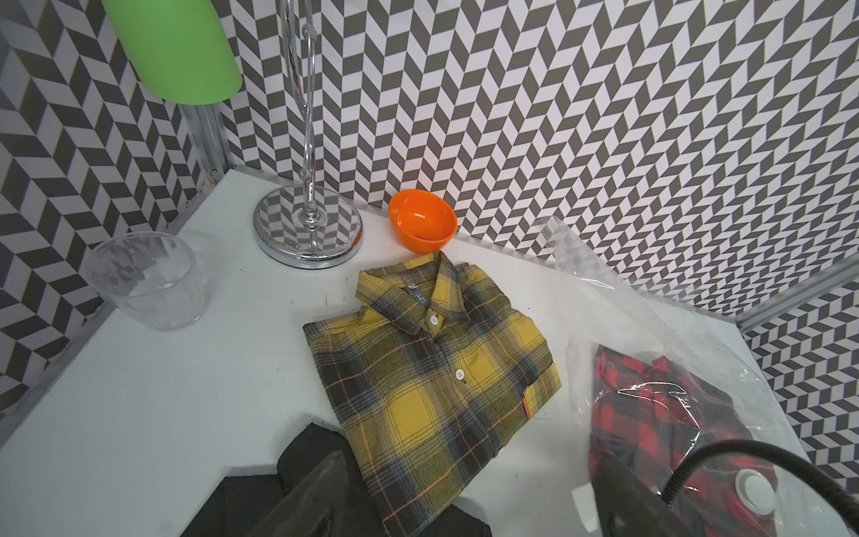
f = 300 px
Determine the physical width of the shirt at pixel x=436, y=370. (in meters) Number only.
0.28
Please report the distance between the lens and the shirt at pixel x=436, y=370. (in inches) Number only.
14
